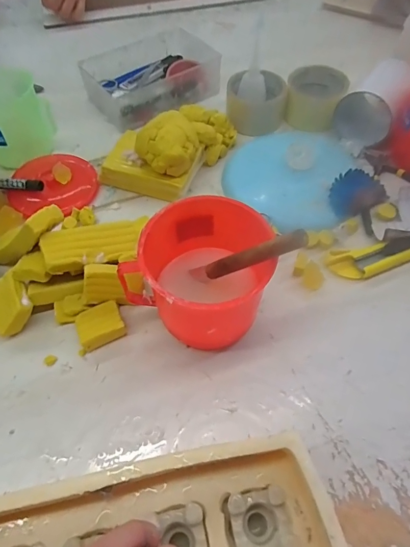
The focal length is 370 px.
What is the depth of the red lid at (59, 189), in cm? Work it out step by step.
Edges: (7, 191), (98, 191)
Actual span ≈ 12.1 cm
Span in the image = 98 − 7 = 91 px
Distance = focal length × actual span ÷ span in the image = 370 × 12.1 ÷ 91 = 49.2 cm
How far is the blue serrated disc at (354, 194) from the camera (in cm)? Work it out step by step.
Edges: (332, 210), (382, 185)
Actual span ≈ 7.1 cm
Span in the image = √((382 − 332)² + (210 − 185)²) = 56 px
Distance = focal length × actual span ÷ span in the image = 370 × 7.1 ÷ 56 = 46.9 cm
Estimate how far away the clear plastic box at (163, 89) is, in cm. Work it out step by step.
Edges: (89, 100), (220, 53)
Actual span ≈ 22.6 cm
Span in the image = √((220 − 89)² + (100 − 53)²) = 139 px
Distance = focal length × actual span ÷ span in the image = 370 × 22.6 ÷ 139 = 60.2 cm
